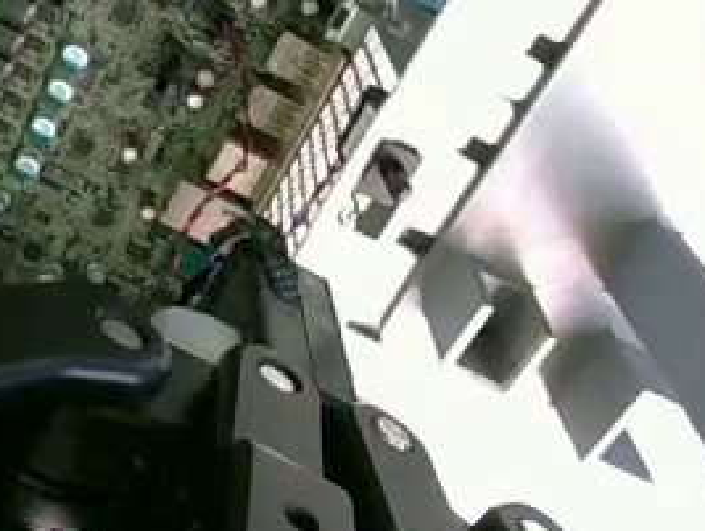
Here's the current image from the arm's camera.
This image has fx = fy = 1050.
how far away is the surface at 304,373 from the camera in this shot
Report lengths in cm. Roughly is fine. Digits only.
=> 13
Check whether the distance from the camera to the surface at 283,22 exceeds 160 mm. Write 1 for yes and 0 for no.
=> 1
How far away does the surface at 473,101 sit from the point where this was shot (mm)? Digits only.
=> 200
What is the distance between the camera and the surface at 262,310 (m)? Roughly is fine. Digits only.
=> 0.15
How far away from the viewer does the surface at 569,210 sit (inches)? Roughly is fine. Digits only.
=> 16
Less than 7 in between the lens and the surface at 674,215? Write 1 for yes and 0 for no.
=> 0
